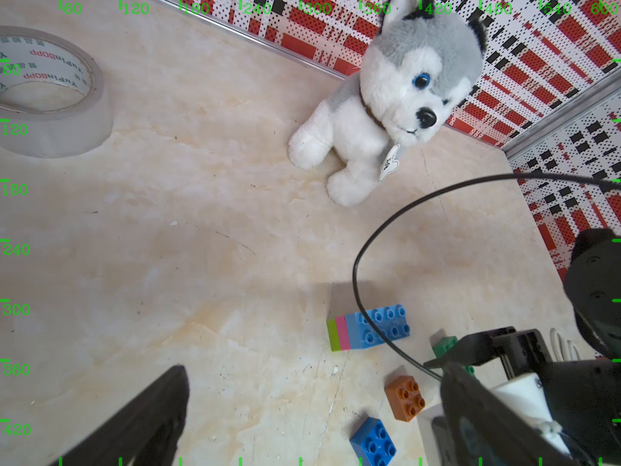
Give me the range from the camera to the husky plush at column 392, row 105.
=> About 258mm
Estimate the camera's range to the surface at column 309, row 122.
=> About 344mm
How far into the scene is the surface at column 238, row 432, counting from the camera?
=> About 227mm
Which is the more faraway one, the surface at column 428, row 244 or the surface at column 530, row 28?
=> The surface at column 530, row 28
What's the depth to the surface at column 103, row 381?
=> About 203mm
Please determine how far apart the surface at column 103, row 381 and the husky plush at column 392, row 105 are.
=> About 333mm
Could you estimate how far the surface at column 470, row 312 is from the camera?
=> About 415mm
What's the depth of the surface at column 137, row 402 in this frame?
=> About 77mm
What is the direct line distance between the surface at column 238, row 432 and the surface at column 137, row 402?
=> About 189mm
